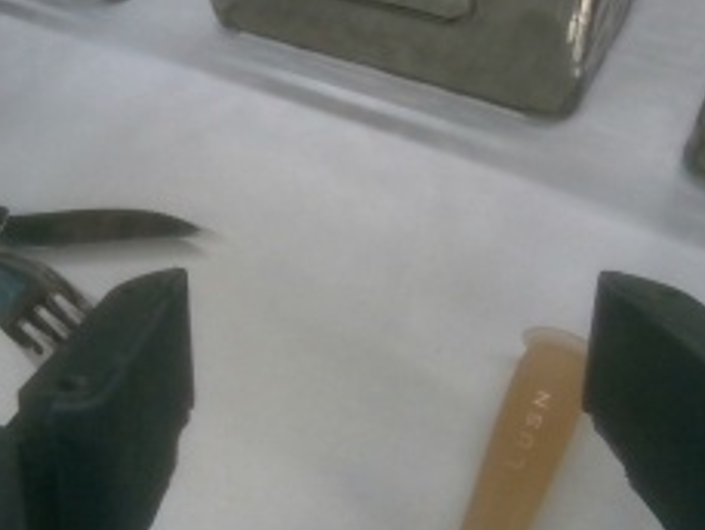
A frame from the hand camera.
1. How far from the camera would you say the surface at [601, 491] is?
~160 millimeters
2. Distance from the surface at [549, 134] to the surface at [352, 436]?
~119 millimeters
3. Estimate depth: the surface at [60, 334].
~202 millimeters
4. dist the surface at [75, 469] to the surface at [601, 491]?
~133 millimeters
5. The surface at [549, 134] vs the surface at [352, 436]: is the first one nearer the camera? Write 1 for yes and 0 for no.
0
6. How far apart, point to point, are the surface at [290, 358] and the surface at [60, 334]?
~73 millimeters
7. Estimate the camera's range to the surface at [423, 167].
~221 millimeters
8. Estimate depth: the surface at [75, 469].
~66 millimeters
